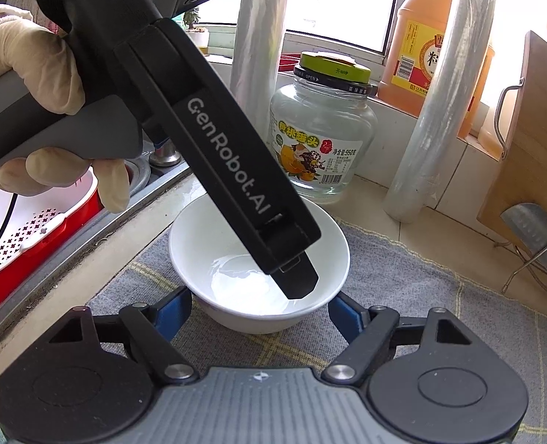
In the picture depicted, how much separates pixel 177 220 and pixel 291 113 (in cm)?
15.6

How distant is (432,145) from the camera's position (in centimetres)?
24.1

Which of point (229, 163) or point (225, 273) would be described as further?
point (225, 273)

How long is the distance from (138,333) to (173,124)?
6.1 centimetres

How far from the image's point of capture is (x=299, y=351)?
0.528ft

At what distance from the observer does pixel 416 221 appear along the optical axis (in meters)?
0.307

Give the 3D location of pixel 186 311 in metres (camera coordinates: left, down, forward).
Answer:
(0.041, 0.043, 0.122)

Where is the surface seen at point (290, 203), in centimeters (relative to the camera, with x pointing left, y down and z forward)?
(-0.4, -0.4, 6.6)

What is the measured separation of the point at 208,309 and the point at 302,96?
0.208 metres

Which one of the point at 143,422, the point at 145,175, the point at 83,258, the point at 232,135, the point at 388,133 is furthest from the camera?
the point at 388,133

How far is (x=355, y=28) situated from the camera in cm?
36.2

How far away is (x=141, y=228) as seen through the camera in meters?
0.223

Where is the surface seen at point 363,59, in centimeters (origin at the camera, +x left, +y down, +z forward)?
(-14.9, -26.5, 37.0)

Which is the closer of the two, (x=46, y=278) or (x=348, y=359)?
(x=348, y=359)

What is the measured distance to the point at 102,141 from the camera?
3.89 inches

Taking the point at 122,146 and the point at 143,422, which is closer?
the point at 143,422

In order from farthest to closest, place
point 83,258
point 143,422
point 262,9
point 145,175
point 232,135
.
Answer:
1. point 145,175
2. point 262,9
3. point 83,258
4. point 232,135
5. point 143,422

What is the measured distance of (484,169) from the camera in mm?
275

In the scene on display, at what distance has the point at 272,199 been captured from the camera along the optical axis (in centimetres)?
6.5

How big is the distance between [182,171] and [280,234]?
0.250m

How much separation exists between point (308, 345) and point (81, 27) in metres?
0.205

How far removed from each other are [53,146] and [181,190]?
0.602ft

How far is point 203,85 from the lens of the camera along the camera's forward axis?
0.194ft
